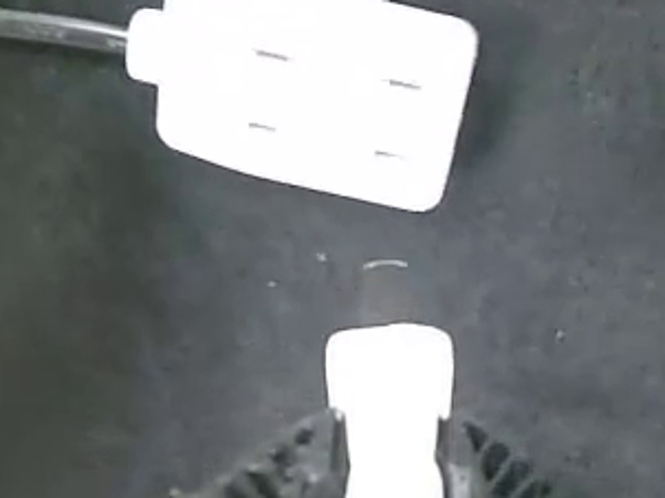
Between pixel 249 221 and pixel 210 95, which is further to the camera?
pixel 249 221

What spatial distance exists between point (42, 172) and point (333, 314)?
0.195ft

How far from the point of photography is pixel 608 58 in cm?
17.0

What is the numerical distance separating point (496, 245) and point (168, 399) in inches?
2.95

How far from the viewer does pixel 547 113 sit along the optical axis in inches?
6.89

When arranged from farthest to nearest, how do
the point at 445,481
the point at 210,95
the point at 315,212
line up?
the point at 315,212 → the point at 210,95 → the point at 445,481

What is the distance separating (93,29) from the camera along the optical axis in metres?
0.181

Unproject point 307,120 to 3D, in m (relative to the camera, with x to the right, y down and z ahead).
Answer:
(-0.004, -0.020, 0.161)

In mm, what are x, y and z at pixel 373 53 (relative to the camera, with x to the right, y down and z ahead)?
(6, -30, 155)

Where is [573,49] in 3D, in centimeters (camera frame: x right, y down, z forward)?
(4.1, -3.4, 17.0)

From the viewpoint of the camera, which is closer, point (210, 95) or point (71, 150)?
point (210, 95)

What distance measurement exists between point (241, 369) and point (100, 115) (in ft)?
0.181

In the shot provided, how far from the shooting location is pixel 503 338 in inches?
7.58

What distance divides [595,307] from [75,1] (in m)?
0.108

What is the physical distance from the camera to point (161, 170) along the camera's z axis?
0.623 ft

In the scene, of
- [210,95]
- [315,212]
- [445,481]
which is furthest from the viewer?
[315,212]

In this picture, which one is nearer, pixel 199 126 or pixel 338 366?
pixel 338 366

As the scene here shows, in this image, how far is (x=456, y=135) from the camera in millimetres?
179

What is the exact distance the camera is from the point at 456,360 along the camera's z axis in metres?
0.196

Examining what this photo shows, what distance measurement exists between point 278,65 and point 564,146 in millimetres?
54

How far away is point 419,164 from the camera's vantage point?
0.162m

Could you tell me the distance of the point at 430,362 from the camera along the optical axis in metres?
0.128

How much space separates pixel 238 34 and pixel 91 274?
65 millimetres
